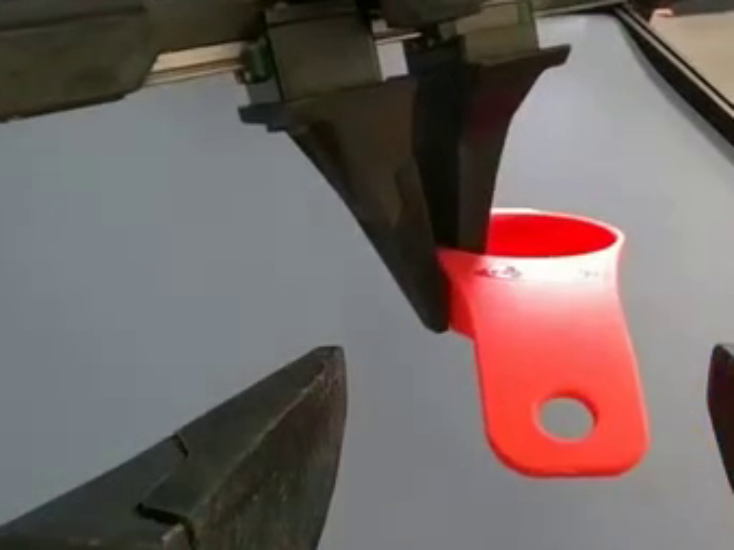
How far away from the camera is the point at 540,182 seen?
471 mm

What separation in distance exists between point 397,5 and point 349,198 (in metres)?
0.05

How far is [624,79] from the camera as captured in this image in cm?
57.4

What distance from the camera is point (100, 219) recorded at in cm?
42.8

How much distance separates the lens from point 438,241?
0.19 m

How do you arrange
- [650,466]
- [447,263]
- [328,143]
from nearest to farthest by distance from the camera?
[328,143]
[447,263]
[650,466]

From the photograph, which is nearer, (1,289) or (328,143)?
(328,143)

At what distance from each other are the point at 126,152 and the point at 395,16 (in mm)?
353

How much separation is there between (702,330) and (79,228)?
0.36 metres

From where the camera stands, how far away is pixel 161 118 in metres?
0.50

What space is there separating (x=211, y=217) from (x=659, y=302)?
0.27 m

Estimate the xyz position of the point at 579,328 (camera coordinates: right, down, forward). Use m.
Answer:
(0.048, 0.012, 0.154)

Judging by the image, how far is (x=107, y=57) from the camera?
140 millimetres

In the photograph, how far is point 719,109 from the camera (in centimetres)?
52.6

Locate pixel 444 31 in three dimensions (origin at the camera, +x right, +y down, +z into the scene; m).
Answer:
(0.019, -0.058, 0.167)

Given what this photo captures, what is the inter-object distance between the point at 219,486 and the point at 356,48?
11.4 cm

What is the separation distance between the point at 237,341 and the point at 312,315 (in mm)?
40

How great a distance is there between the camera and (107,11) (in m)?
0.14

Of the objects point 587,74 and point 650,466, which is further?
point 587,74

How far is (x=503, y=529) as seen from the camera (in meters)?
0.30

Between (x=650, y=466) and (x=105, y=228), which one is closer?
(x=650, y=466)

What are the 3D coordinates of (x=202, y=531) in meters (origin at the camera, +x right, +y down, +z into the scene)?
(-0.014, 0.023, 0.066)

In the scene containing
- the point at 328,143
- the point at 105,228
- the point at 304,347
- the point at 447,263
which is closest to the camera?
the point at 328,143
